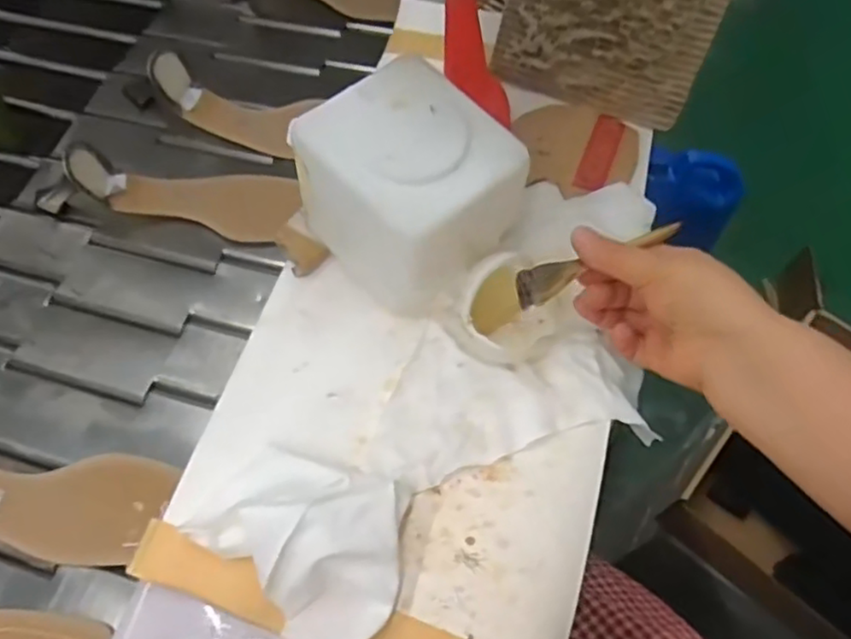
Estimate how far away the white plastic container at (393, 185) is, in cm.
44.6
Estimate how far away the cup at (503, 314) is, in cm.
44.3
